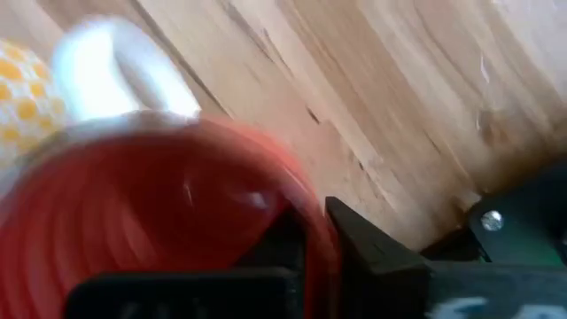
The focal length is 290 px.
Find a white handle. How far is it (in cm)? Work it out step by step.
Location: (104, 48)
Edges: (53, 70), (174, 67)
Span in the image = sqrt((174 - 53)^2 + (70 - 67)^2) = 121 px
Physical span: about 7.0 cm
Distance = focal length * physical span / span in the image = 290 * 7.0 / 121 = 16.8 cm
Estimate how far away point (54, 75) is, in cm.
15.9
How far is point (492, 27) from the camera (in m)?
0.139
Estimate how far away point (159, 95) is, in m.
0.160
